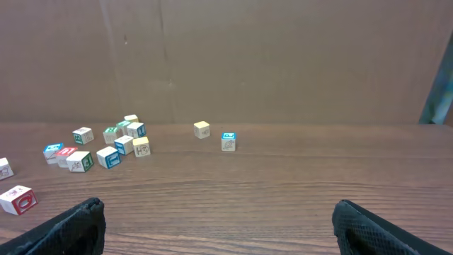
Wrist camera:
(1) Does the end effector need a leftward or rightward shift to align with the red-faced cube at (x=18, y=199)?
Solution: left
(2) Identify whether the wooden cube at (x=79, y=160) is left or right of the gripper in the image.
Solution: left
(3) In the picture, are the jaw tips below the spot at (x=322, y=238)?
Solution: no
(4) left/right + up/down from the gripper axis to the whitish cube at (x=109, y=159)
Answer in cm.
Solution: left 23.1, down 17.6
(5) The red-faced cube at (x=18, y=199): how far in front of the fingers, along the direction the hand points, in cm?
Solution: 19.1
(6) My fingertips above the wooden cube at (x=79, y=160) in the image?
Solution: no
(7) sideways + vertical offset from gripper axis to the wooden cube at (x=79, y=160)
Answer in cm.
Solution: left 27.9, down 16.8
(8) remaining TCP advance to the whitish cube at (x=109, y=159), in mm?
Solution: 313
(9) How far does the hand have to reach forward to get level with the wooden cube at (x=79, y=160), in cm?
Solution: 29.5
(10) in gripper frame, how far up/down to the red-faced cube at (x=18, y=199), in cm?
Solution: down 17.0
